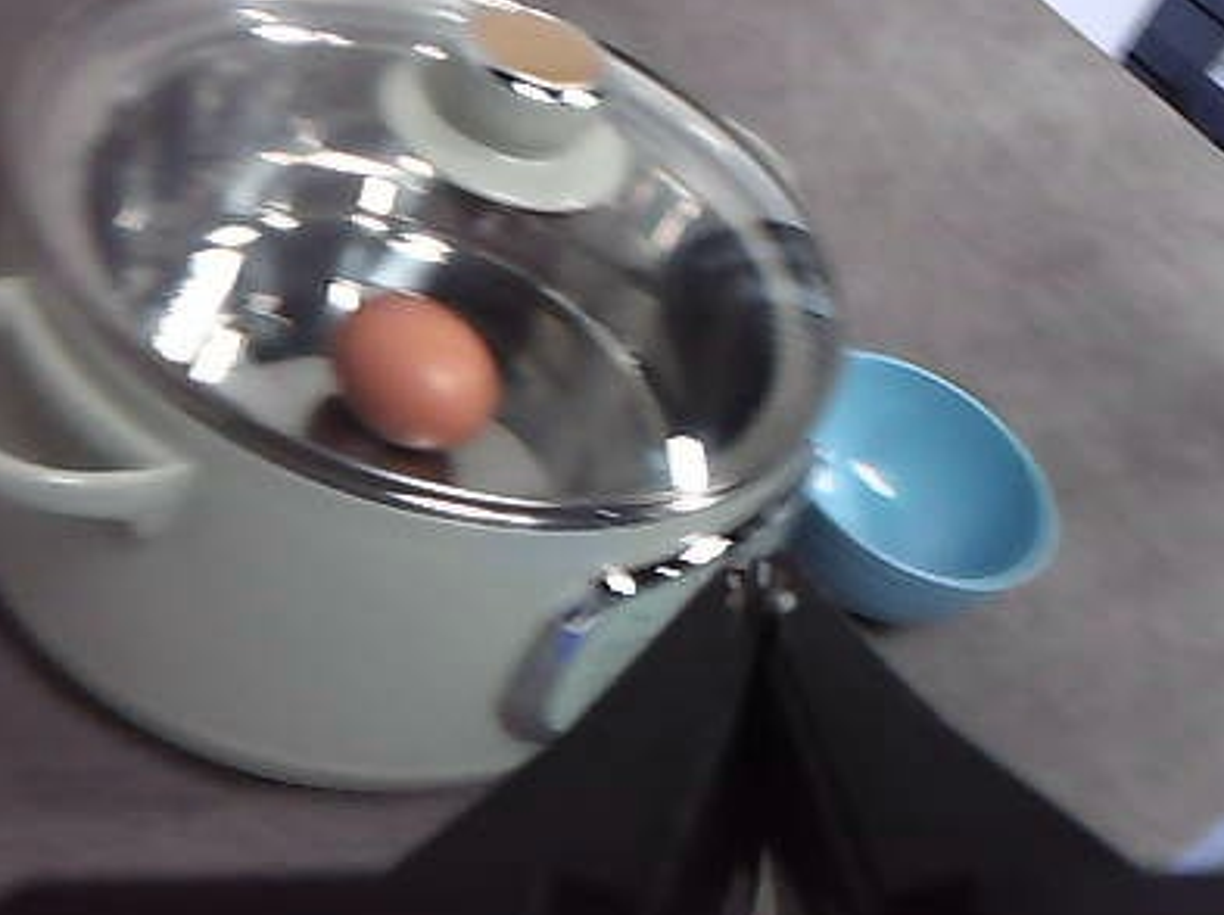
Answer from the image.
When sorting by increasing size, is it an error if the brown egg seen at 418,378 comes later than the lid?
Yes
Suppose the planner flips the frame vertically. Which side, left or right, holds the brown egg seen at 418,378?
Left
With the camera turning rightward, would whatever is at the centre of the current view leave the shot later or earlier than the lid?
Later
